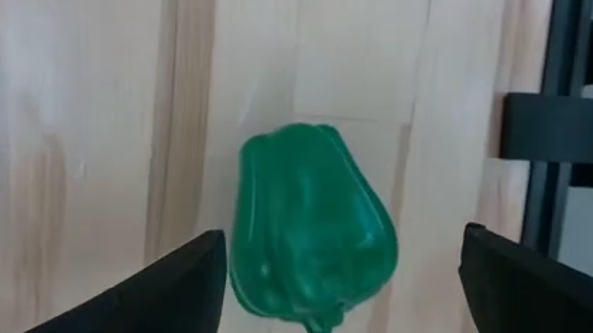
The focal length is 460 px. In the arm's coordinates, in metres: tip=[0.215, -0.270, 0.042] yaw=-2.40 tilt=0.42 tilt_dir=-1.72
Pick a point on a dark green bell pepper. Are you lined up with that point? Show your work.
Dark green bell pepper: at (312, 247)
Going straight down, the gripper lands at: (330, 242)
Error right in the image ≈ -0.004 m
Error up in the image ≈ -0.001 m
Image right, in the arm's axes = (cos(yaw), sin(yaw)) = (cos(-2.40), sin(-2.40)) = (-0.737, -0.675)
Image up, in the arm's axes = (-sin(yaw), cos(yaw)) = (0.675, -0.737)
Move = error right × image right + error up × image up = -0.004 × (-0.737, -0.675) + (-0.001) × (0.675, -0.737) = (0.002, 0.003) m
Goal = tip + move = (0.215, -0.270) + (0.002, 0.003) = (0.217, -0.267) m
Distance to move = √(0.002² + 0.003²) = 0.004 m
Lined up (within 0.02 m)? 0.004 < 0.02, so yes
